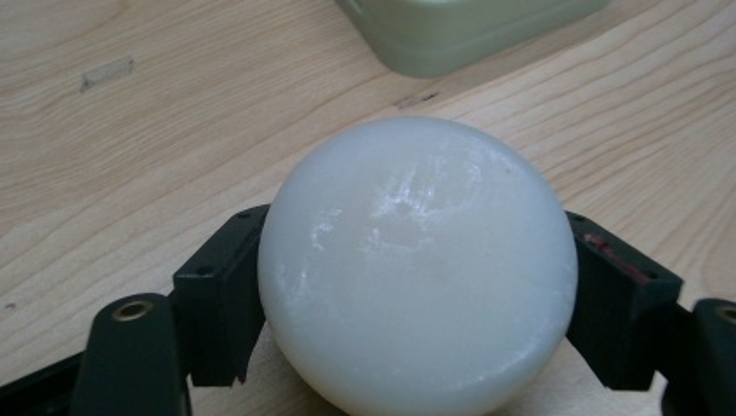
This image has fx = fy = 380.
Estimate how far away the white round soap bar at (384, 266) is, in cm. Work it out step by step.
Physical size ≈ 6.2 cm
Opposite edges: (259, 266), (575, 266)
Size in the image = 575 − 259 = 316 px
Distance from the camera = focal length × physical size ÷ size in the image = 380 × 6.2 ÷ 316 = 7.5 cm
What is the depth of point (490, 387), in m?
0.063
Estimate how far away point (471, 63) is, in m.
0.153
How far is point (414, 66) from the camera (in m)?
0.146
